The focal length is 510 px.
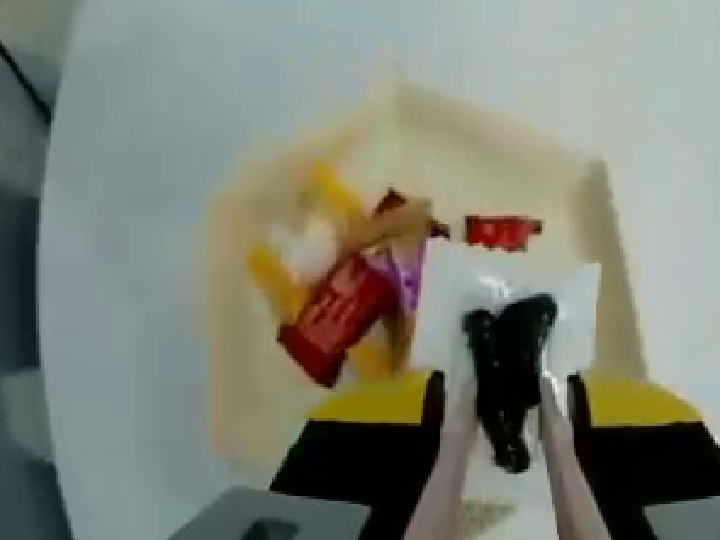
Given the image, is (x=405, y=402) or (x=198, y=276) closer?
(x=405, y=402)

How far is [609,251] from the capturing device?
213mm

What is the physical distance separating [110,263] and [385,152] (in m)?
0.186

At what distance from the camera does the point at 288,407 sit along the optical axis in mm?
255

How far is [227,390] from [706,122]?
308mm

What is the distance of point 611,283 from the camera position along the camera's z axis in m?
0.214

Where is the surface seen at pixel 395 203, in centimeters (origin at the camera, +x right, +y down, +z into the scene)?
(1.7, -3.3, 25.0)

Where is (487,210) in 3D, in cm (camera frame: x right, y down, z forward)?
(6.3, -2.9, 25.0)

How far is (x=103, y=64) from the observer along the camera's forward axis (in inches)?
13.35

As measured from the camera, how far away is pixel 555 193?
238 mm

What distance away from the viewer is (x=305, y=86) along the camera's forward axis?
0.967 ft

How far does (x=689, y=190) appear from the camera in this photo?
0.234 meters

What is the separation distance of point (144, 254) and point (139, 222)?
0.067 feet

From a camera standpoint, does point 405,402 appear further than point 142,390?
No

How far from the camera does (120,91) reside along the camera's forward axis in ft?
1.076

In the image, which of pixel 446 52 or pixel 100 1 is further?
pixel 100 1

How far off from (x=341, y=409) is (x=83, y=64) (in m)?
0.373
